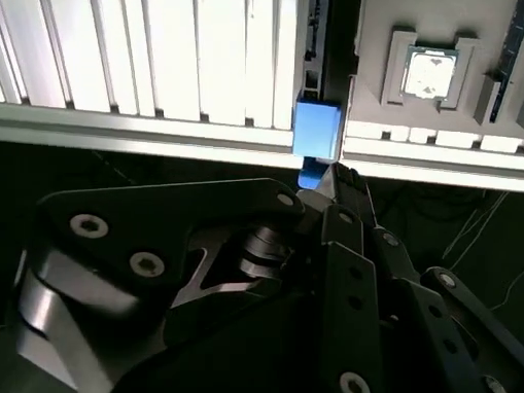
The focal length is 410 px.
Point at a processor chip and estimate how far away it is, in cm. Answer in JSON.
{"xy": [429, 67], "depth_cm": 30.6}
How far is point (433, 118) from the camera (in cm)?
33.8
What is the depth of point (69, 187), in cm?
137.4
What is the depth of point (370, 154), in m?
0.37
